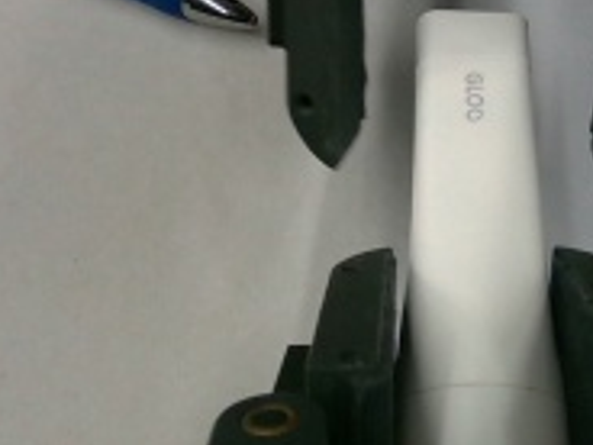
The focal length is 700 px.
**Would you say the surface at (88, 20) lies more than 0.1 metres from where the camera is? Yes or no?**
yes

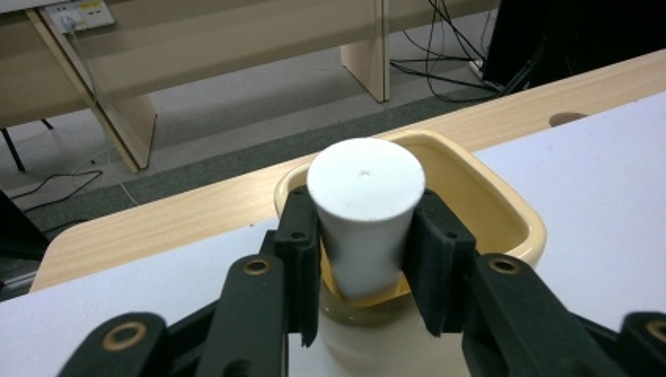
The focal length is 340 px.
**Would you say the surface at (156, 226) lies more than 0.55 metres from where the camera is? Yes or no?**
no

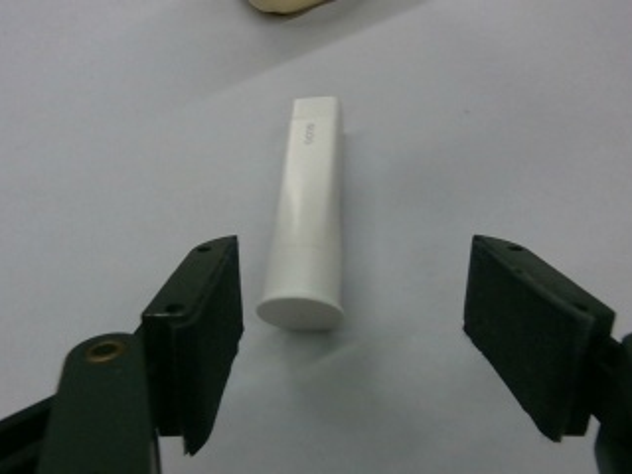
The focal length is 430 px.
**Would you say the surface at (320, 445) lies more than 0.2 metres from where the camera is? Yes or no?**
no

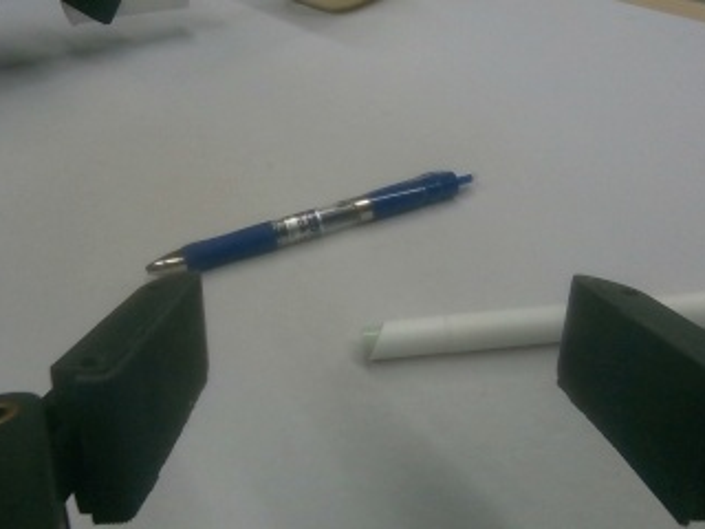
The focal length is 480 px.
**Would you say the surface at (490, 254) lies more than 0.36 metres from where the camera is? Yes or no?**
no

